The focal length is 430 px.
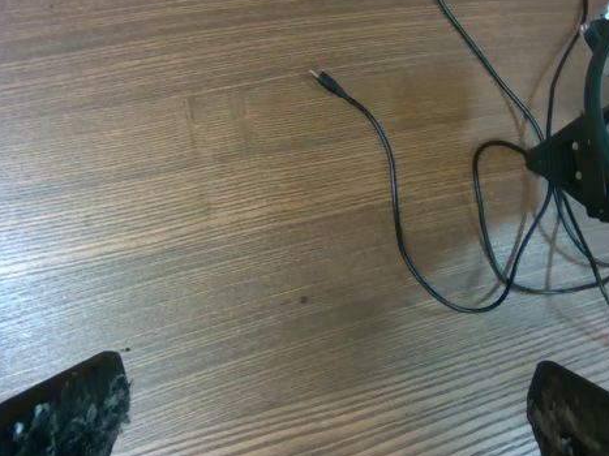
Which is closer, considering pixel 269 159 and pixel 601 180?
pixel 601 180

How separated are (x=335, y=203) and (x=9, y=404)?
0.254 meters

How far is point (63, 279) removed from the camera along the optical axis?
0.274 metres

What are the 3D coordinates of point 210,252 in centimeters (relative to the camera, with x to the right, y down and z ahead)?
(-6.3, 1.6, 29.1)

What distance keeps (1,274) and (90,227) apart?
56mm

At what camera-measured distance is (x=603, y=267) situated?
1.122 feet

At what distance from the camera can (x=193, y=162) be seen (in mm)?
296

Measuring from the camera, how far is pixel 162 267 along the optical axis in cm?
28.4

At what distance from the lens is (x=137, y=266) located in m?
0.282

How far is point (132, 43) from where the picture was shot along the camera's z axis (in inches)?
11.78

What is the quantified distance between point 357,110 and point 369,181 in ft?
0.185

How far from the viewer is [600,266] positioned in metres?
0.342

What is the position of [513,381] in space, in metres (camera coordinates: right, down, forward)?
(0.162, 0.119, 0.315)

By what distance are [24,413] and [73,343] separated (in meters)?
0.229

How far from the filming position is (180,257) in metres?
0.287

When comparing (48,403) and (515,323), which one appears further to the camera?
(515,323)

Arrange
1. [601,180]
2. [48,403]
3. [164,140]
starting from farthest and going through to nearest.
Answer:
[164,140] → [601,180] → [48,403]

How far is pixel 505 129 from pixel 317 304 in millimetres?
213

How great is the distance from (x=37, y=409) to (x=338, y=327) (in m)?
0.242

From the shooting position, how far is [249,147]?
30.4 cm

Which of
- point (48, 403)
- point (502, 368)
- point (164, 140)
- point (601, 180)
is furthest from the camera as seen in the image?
point (502, 368)

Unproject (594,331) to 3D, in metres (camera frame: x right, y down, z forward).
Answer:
(0.241, 0.086, 0.333)
